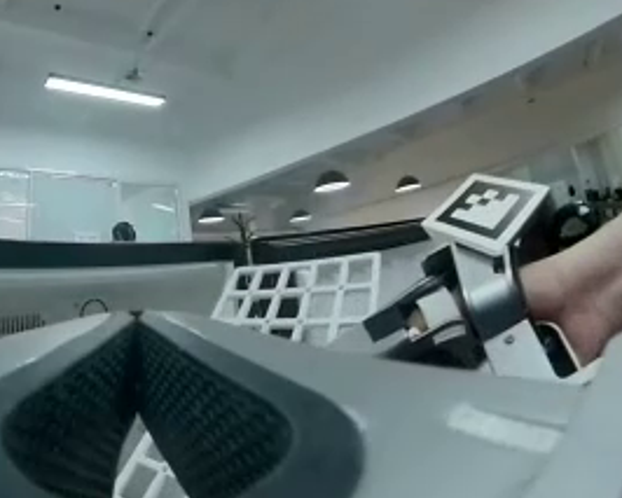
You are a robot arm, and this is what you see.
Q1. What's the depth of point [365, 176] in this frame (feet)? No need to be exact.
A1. 17 feet

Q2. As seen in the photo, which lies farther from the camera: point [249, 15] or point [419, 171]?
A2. point [419, 171]

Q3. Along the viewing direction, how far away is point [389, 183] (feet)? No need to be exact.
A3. 17 feet

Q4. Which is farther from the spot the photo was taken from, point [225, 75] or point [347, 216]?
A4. point [347, 216]

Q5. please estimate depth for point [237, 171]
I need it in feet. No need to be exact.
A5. 16 feet

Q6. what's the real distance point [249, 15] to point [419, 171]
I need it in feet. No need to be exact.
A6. 10 feet

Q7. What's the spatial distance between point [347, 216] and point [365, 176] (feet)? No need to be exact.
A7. 2 feet

